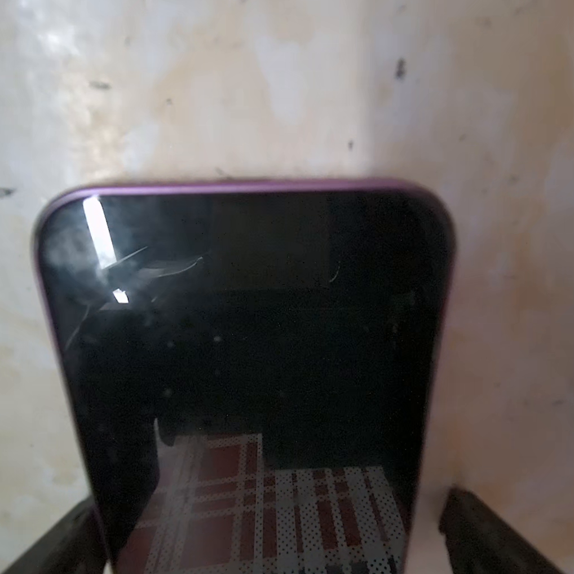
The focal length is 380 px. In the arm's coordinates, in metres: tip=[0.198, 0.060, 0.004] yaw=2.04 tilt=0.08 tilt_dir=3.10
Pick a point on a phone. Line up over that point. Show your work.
Phone: pixel (246, 305)
Where the gripper would land: (272, 505)
Offset right in the picture ≈ -0.006 m
Offset up in the picture ≈ 0.057 m
Picture right, in the arm's axes = (cos(yaw), sin(yaw)) = (cos(2.04), sin(2.04)) = (-0.452, 0.892)
Picture up, in the arm's axes = (-sin(yaw), cos(yaw)) = (-0.892, -0.452)
Move = offset right × picture right + offset up × picture up = -0.006 × (-0.452, 0.892) + 0.057 × (-0.892, -0.452) = (-0.048, -0.031) m
Goal = tip + move = (0.198, 0.060) + (-0.048, -0.031) = (0.150, 0.029) m
Length of the move = √((-0.048)² + (-0.031)²) = 0.057 m
Lined up to begin with (within 0.02 m)? 0.057 ≥ 0.02, so no
